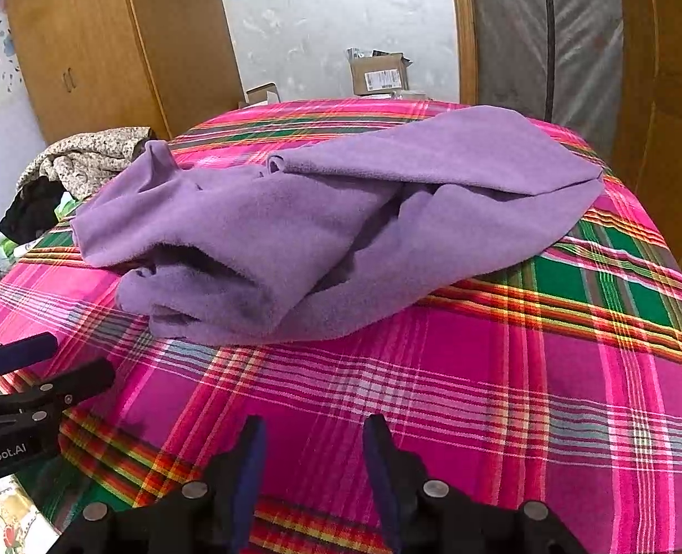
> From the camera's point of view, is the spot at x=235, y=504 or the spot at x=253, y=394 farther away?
spot at x=253, y=394
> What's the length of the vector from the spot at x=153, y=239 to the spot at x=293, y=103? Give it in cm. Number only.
64.6
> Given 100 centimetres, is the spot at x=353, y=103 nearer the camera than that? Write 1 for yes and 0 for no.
1
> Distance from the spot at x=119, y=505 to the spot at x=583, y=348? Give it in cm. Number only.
24.3
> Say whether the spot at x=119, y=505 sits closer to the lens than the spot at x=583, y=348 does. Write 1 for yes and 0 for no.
1
